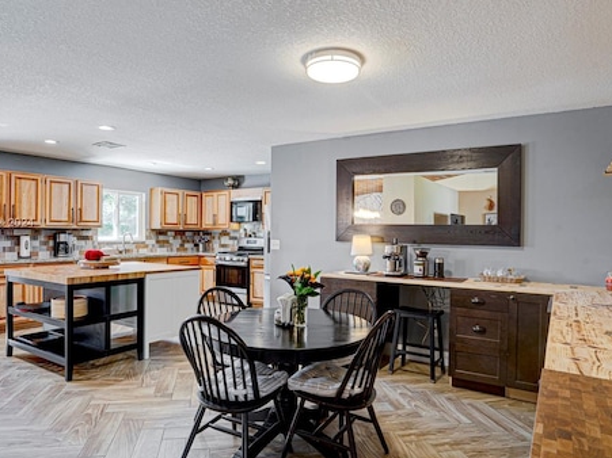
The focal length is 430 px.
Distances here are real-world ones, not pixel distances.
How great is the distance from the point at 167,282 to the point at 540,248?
3628mm

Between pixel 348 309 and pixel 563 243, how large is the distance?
1.90 metres

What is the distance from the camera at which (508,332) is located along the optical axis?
3434mm

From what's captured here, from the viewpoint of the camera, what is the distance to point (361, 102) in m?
3.50

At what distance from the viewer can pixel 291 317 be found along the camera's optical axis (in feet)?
8.70

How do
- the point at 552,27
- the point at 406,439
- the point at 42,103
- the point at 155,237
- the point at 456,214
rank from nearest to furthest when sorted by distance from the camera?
the point at 552,27 → the point at 406,439 → the point at 42,103 → the point at 456,214 → the point at 155,237

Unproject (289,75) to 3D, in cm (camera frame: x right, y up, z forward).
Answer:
(-11, 103, 286)

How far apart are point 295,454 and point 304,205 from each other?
2954 millimetres

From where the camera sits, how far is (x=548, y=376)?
1.34m

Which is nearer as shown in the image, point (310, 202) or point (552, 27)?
point (552, 27)

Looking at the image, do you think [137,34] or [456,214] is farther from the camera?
[456,214]

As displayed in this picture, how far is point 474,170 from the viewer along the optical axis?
4.08m

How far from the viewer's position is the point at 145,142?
16.8ft

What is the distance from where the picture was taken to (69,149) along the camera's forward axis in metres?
5.56

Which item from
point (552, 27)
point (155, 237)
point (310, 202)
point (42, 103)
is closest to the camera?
point (552, 27)

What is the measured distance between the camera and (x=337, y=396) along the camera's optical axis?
2237 millimetres

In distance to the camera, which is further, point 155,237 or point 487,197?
point 155,237

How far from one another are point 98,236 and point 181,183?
1.97 m

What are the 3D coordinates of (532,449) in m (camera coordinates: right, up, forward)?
(0.47, -0.45, 0.91)

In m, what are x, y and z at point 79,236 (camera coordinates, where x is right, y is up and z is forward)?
(-3.47, -0.11, 6.52)

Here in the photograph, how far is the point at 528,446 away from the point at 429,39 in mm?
2475

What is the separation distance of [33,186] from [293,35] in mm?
4926

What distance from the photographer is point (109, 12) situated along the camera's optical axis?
6.71 feet
